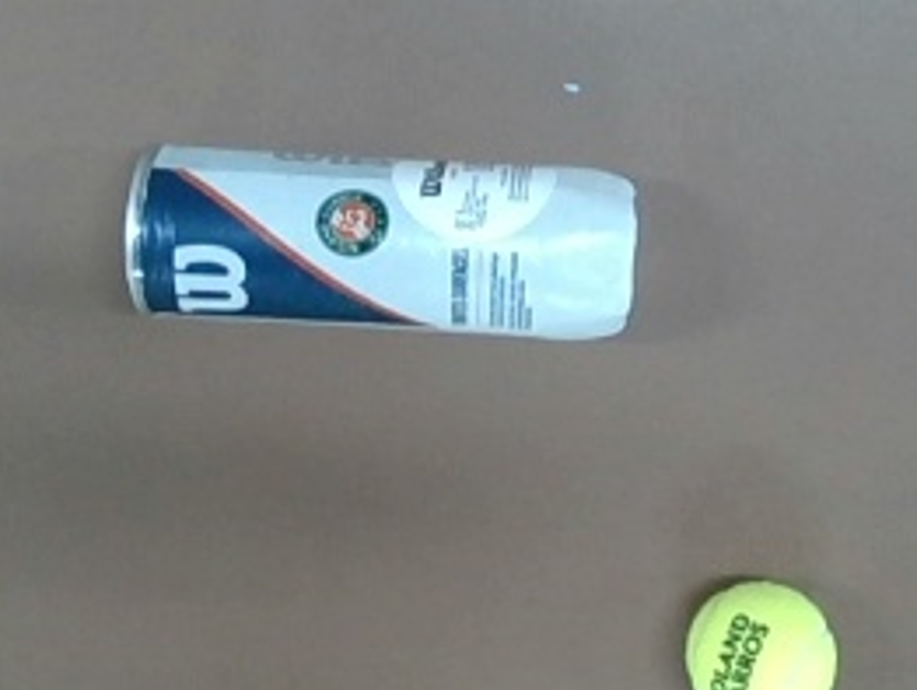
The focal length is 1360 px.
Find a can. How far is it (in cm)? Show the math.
Location: (236, 236)
Edge pixels: (126, 226), (633, 257)
Size in pixels = sqrt((633 - 126)^2 + (257 - 226)^2) = 508 px
Real size: about 21.1 cm
Depth = focal length * real size / size in pixels = 1360 * 21.1 / 508 = 56.5 cm
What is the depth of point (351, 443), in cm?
65.2
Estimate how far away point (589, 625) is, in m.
0.664
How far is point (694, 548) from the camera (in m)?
0.656
